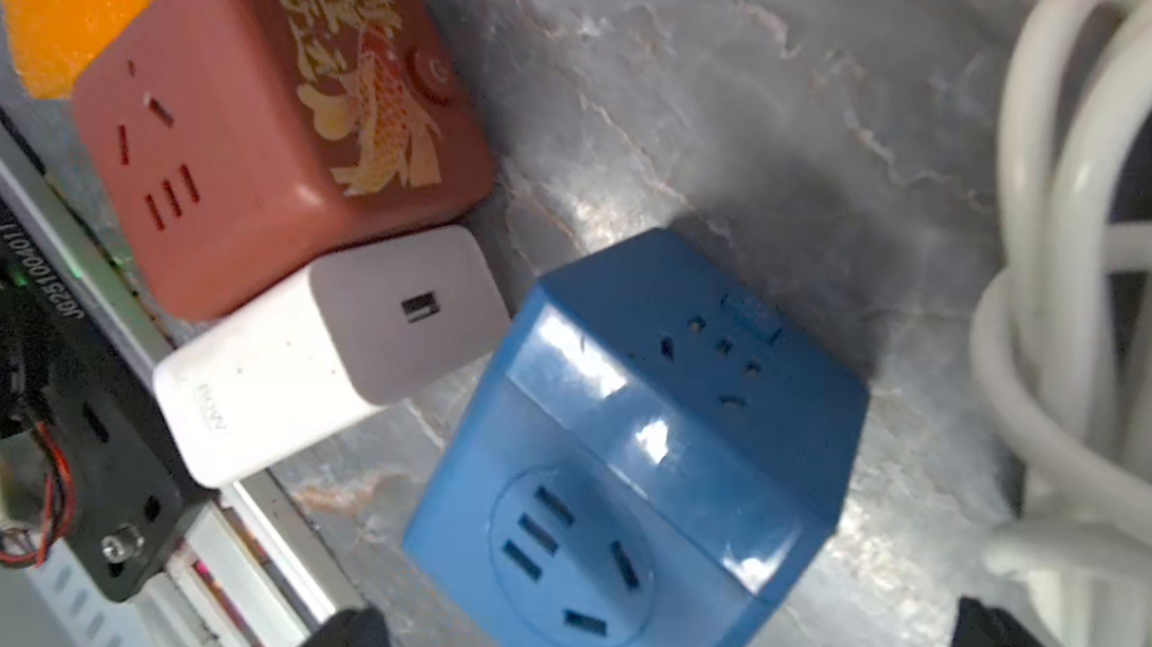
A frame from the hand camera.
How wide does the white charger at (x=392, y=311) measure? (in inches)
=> 1.2 inches.
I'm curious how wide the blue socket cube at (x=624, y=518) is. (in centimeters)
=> 5.7 centimeters.
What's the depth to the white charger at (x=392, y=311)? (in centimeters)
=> 15.2 centimeters.
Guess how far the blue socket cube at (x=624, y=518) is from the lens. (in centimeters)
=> 11.2 centimeters.
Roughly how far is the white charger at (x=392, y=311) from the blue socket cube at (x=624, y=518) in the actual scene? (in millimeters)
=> 71 millimeters.
